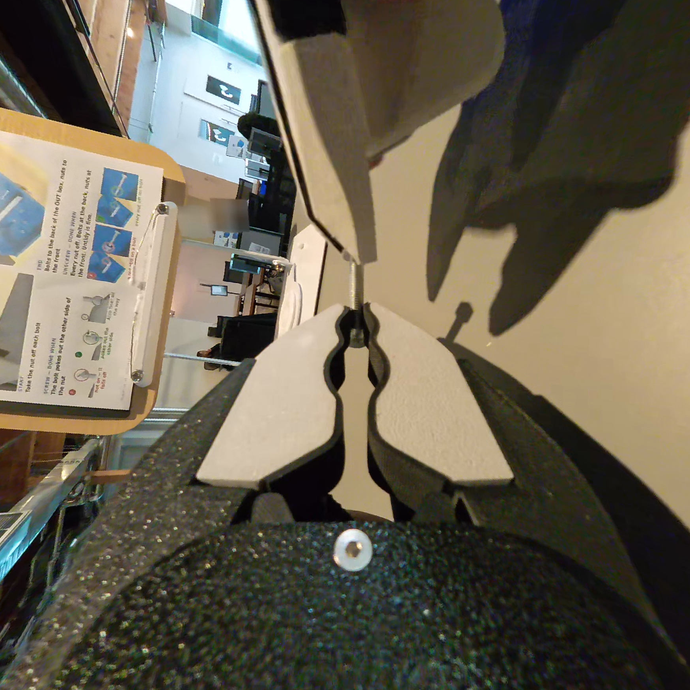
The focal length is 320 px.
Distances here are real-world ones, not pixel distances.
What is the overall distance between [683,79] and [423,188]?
0.375ft

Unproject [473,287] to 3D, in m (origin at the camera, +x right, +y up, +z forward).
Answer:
(0.058, 0.026, 0.138)

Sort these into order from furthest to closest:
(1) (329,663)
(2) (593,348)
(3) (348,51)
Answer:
(2) (593,348) → (3) (348,51) → (1) (329,663)

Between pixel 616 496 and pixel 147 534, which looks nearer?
pixel 147 534

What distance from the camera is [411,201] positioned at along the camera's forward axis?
0.632 feet

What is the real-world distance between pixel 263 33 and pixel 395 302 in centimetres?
13.9

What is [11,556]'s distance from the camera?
3.403m

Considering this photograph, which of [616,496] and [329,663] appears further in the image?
[616,496]

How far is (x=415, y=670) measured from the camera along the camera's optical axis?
0.040 m

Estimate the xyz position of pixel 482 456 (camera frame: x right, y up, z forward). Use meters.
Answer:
(0.030, -0.024, 0.069)

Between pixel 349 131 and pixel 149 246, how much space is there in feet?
1.248

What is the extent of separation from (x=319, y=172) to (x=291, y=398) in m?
0.060

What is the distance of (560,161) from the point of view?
10.8 centimetres

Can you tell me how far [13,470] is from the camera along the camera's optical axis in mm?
4545

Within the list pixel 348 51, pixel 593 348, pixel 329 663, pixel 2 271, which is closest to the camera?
pixel 329 663

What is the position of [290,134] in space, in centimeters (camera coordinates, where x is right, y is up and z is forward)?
(-1.7, 6.9, 10.3)

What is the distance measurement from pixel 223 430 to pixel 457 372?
0.064m

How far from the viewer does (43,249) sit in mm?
355

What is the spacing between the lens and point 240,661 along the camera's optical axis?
0.041m

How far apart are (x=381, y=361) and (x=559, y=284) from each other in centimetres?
6.7

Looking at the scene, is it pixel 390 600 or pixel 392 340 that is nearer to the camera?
pixel 390 600

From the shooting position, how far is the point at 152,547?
0.184 ft

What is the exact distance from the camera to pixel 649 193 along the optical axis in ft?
0.273
